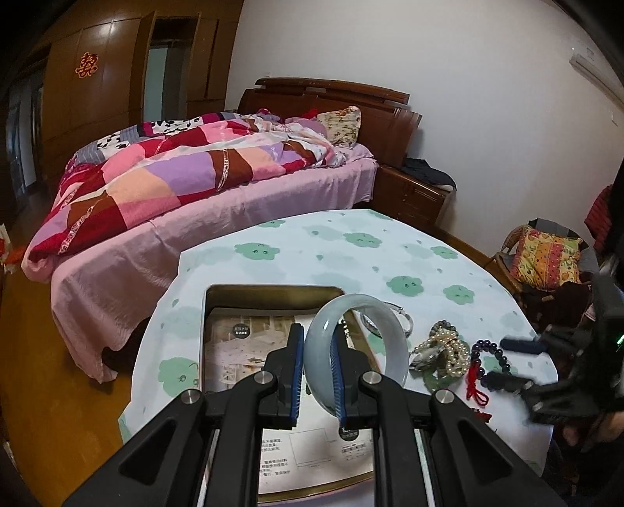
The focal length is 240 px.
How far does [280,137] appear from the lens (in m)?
1.234

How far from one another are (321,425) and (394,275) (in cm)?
25.8

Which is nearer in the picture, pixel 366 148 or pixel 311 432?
pixel 311 432

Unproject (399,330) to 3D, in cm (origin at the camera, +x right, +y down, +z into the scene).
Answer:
(5.3, 3.9, 14.0)

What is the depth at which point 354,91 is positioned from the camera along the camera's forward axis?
156.6 cm

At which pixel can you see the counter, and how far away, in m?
[390, 249], 0.418 m

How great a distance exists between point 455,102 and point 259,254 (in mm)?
1920

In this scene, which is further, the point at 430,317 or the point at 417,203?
the point at 417,203

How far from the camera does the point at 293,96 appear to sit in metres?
1.873

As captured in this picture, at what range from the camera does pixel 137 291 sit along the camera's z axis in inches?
23.96

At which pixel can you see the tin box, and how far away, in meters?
(272, 291), 0.249 meters

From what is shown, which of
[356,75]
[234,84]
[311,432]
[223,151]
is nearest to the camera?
[311,432]

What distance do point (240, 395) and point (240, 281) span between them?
0.239 m

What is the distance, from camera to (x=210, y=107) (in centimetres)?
255.2

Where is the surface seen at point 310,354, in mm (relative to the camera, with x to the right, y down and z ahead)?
(-2, 39, 103)

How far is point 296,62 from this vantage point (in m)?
1.830

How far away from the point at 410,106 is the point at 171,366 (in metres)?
2.111

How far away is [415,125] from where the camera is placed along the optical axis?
1.420 meters

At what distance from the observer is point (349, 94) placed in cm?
161.6

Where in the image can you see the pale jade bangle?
(357,343)
